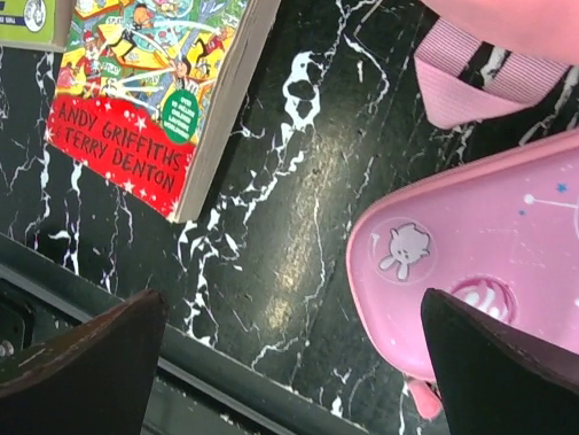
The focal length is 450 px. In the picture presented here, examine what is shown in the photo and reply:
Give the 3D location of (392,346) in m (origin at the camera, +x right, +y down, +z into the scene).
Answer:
(0.051, 0.064, 0.220)

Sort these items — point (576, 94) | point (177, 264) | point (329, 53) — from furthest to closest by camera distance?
point (177, 264) → point (329, 53) → point (576, 94)

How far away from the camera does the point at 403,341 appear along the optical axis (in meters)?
0.216

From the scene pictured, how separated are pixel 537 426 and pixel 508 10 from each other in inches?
6.02

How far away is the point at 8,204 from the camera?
1.236ft

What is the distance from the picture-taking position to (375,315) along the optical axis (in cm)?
21.8

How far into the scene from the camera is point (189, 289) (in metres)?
0.311

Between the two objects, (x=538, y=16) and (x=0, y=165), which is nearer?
(x=538, y=16)

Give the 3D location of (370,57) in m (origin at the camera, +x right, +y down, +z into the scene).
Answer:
(0.044, -0.086, 0.245)

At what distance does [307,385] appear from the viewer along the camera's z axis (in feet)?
0.924

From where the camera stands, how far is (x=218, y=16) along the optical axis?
25.0 cm

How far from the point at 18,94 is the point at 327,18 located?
0.837 feet

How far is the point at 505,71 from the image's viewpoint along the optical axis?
218mm

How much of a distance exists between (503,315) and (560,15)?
12.0 centimetres

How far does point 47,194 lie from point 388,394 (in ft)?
0.965

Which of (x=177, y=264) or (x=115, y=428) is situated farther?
(x=177, y=264)

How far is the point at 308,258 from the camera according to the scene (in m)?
0.272

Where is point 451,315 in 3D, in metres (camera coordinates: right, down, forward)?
(0.043, 0.026, 0.116)

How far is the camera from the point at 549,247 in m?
0.182

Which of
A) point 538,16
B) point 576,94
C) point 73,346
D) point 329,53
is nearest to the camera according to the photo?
point 73,346

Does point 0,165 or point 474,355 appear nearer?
point 474,355

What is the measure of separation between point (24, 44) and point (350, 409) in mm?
326

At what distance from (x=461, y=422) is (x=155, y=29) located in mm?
262
